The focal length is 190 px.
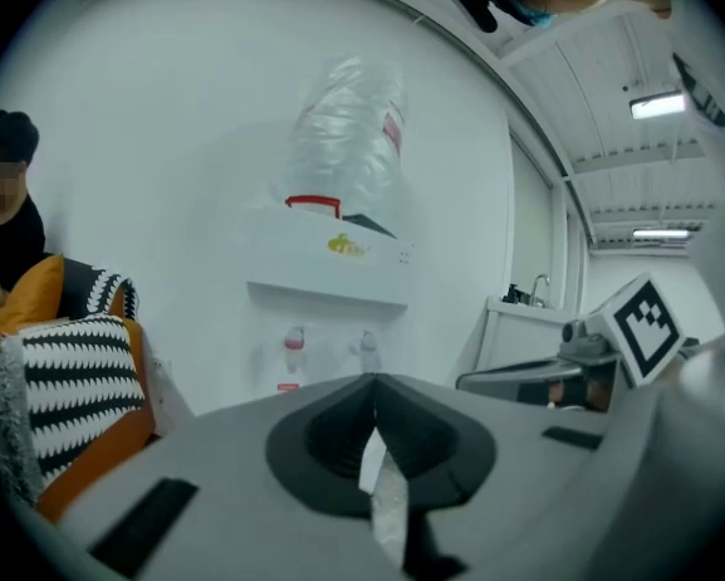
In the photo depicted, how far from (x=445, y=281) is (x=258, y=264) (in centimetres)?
70.7

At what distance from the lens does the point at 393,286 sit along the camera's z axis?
298mm

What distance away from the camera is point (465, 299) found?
806 mm

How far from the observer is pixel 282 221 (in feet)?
0.74

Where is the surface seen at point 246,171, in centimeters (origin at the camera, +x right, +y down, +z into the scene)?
(-34.5, -34.2, 45.6)

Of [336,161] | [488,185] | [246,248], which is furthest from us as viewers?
[488,185]

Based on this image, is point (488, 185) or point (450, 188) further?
point (488, 185)

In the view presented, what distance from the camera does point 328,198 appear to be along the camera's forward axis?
11.81 inches

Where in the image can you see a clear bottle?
(346, 136)

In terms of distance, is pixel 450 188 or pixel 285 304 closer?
pixel 285 304

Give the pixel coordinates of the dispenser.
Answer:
[336,298]

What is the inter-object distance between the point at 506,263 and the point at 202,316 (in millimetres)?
1433

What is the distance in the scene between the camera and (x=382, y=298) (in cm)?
29.2

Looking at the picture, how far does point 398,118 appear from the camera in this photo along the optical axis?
330 millimetres

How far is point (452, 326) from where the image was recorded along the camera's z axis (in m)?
0.79

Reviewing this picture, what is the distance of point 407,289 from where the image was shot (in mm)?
310

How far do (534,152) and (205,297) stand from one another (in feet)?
9.81

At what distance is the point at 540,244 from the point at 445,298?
6.035 ft

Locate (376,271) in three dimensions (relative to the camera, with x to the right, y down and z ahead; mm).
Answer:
(21, -29, 282)
